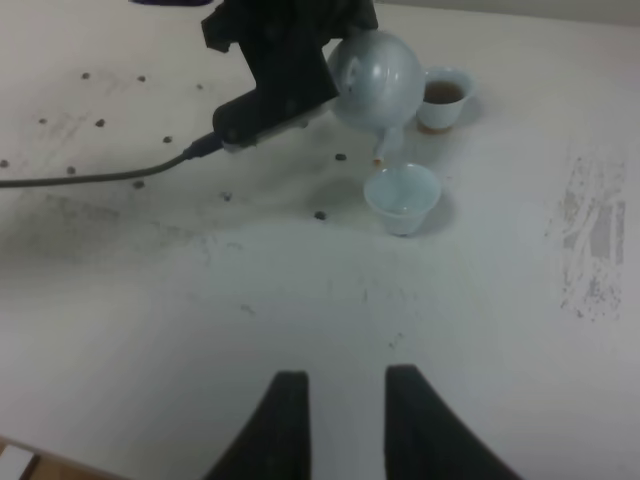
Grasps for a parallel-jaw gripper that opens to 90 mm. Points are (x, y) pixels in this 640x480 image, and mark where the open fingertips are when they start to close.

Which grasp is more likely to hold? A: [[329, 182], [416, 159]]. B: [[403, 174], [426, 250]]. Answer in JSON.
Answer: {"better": "B", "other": "misses"}

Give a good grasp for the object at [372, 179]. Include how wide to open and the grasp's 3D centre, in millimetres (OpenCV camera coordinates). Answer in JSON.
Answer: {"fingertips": [[350, 208], [451, 215]], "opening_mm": 77, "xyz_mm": [61, -8, 387]}

